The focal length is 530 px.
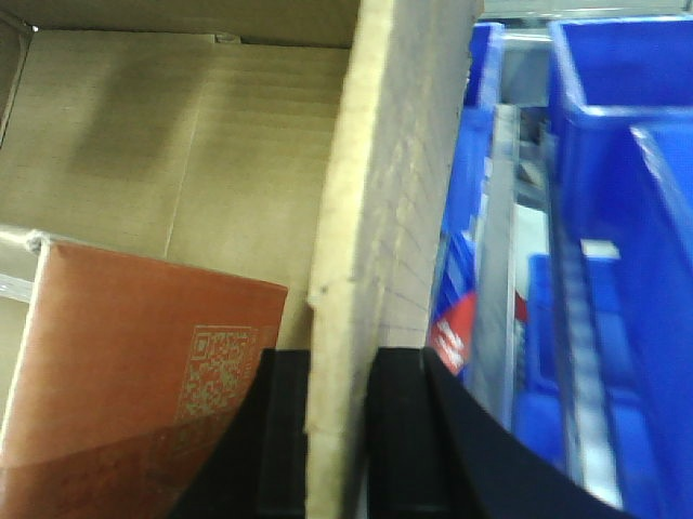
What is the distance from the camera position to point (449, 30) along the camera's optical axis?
0.524 ft

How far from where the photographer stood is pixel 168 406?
192 mm

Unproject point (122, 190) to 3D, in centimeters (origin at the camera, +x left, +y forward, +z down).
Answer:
(13.6, 32.7, -3.1)

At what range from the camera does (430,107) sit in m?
0.147

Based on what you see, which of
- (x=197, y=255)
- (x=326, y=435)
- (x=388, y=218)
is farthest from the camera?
(x=197, y=255)

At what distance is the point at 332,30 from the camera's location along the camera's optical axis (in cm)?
29.0

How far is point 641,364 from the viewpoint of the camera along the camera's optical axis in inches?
18.44

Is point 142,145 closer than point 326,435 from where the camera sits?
No

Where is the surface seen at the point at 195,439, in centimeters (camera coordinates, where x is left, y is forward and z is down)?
(6.1, 21.8, 8.0)

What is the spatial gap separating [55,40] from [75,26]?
20 millimetres

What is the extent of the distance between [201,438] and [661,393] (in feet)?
1.188

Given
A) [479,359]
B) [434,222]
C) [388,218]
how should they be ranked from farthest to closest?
1. [479,359]
2. [434,222]
3. [388,218]

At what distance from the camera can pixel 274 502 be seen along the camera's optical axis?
2.68 inches

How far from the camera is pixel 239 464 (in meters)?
0.078

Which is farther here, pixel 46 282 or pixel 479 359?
pixel 479 359

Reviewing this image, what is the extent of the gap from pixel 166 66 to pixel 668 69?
2.691ft

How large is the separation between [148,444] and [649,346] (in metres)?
0.420

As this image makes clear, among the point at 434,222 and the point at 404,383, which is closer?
the point at 404,383

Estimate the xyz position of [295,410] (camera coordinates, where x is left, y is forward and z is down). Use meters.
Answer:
(0.008, 0.085, 0.027)

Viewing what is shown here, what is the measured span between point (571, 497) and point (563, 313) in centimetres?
52.7

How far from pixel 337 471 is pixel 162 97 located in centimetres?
30.1

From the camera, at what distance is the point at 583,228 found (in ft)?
2.082

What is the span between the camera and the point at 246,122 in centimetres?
31.6
